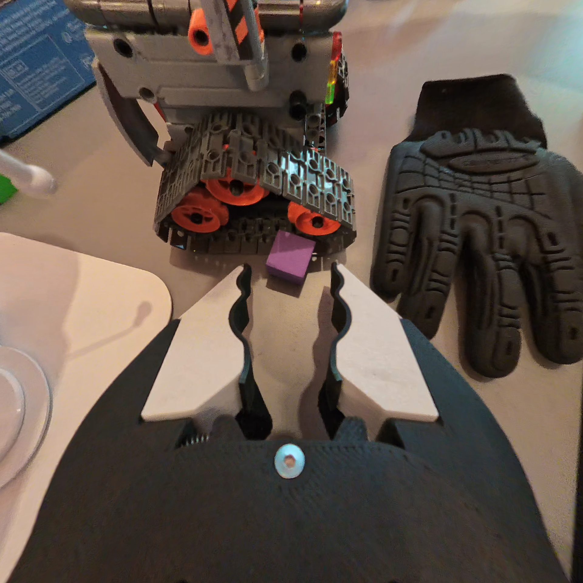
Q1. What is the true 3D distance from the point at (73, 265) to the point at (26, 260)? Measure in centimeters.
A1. approx 3.5 centimeters

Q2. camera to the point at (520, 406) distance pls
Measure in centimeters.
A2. Estimated at 15.0 centimeters.

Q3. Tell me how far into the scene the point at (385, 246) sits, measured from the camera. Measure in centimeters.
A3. Estimated at 16.0 centimeters.

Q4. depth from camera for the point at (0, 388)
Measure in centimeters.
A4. It's 14.4 centimeters away.

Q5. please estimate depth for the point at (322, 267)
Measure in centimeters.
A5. Roughly 17.7 centimeters from the viewpoint.

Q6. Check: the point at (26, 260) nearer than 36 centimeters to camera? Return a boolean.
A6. true

